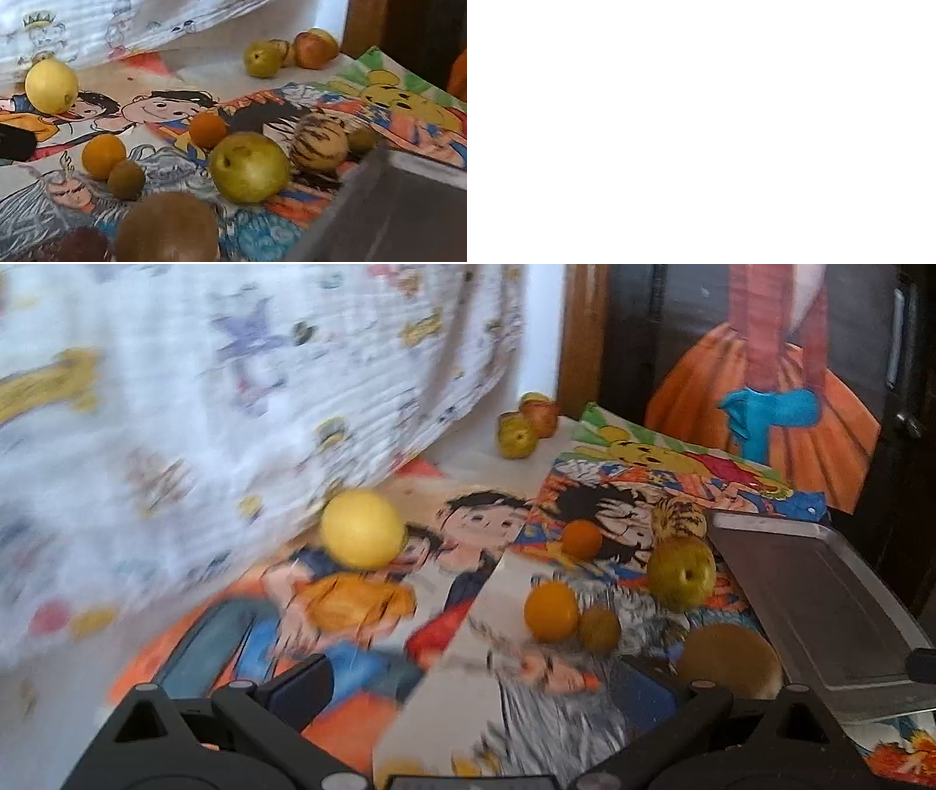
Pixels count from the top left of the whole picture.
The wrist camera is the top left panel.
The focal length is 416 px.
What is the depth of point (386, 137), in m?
0.420
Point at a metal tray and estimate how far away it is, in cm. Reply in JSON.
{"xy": [447, 223], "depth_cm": 28.8}
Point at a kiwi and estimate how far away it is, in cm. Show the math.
Pixel: (167, 238)
Endpoints: (115, 239), (219, 239)
Size in pixels = 219 - 115 = 104 px
True size ≈ 5.7 cm
Distance from the camera = focal length × true size / size in pixels = 416 × 5.7 / 104 = 22.8 cm
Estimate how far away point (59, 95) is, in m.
0.396
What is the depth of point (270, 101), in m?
0.487
